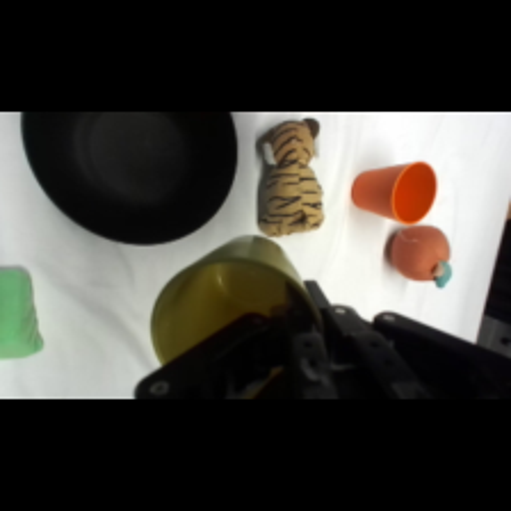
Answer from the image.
False or true: from the camera, it is false that the yellow cup located at (252, 274) is right of the orange cup located at (404, 195)? Return JSON.
Answer:
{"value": "true"}
If you number the objects in this photo along a horizontal line so that the yellow cup located at (252, 274) gets a larger number than the orange cup located at (404, 195), do you start counting from the left or right? Return JSON.
Answer:
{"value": "right"}
Pulled directly away from the camera, would the orange cup located at (404, 195) lead the way ahead of the yellow cup located at (252, 274)? Return JSON.
Answer:
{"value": "yes"}
Reading the photo row by row from the top, which of the orange cup located at (404, 195) or the yellow cup located at (252, 274) would you reach first? Return JSON.
Answer:
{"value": "the orange cup"}
